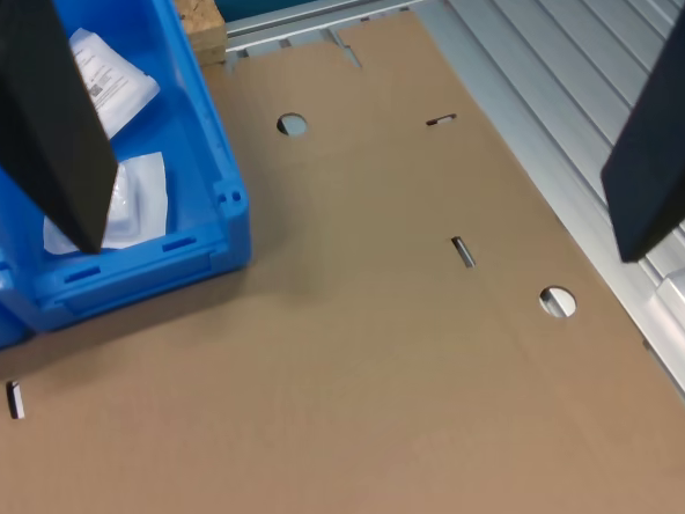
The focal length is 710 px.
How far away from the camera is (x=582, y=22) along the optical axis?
2.172ft

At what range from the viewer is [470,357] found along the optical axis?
474 millimetres

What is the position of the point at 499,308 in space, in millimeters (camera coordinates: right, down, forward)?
(108, 35, 494)

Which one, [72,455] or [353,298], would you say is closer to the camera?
[72,455]

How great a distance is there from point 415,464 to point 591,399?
0.399 ft

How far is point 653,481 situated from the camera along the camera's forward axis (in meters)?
0.43

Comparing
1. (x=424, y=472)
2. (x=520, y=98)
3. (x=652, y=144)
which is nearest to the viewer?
(x=652, y=144)

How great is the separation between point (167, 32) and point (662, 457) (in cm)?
40.0

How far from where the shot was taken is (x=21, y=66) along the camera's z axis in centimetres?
8.6

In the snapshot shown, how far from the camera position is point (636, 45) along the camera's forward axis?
646mm

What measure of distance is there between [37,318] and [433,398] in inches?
9.92

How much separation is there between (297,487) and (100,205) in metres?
0.34

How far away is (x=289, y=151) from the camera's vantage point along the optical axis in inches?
22.33

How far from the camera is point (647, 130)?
0.10 meters

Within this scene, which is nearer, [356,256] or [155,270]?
[155,270]

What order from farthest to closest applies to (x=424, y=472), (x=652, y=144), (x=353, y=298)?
1. (x=353, y=298)
2. (x=424, y=472)
3. (x=652, y=144)

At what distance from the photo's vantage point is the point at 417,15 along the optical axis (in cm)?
65.9

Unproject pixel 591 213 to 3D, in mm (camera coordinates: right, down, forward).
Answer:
(187, -33, 541)

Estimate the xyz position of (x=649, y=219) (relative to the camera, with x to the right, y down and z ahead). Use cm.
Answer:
(4.6, -0.6, 10.8)

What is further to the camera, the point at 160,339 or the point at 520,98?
the point at 520,98

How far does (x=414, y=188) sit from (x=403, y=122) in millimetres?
69

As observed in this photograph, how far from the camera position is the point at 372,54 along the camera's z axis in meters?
0.63

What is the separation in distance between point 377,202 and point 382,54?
162 millimetres
